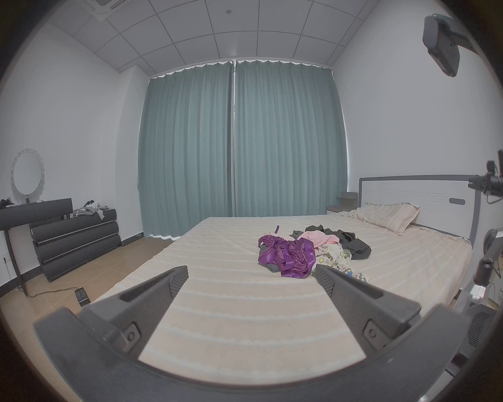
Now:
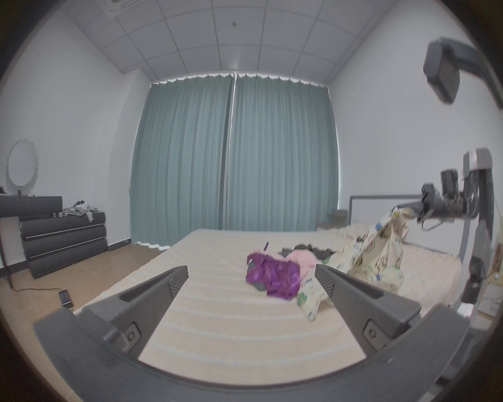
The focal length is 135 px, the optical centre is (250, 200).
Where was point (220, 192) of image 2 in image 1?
[228, 180]
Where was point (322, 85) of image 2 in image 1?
[324, 66]
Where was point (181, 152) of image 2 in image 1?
[186, 144]
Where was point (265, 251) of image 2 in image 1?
[276, 234]
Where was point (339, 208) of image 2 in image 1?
[348, 190]
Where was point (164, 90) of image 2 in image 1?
[163, 83]
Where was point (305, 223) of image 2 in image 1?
[315, 206]
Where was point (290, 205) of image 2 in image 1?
[298, 189]
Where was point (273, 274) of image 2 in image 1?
[285, 255]
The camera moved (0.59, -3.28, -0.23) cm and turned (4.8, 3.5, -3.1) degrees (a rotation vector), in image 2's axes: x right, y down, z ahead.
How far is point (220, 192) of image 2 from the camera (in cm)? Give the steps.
Same point in image 1: (228, 180)
Lens distortion: small
With the camera's turn undone = (228, 180) rotated by (-4.8, -3.5, 3.1) degrees = (221, 190)
Disparity in y = 190 - 192 = -2 px, too small to triangulate
Depth: about 178.7 cm
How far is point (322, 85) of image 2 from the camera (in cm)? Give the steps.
Same point in image 1: (324, 66)
Lens distortion: too large to triangulate
Depth: about 180.7 cm
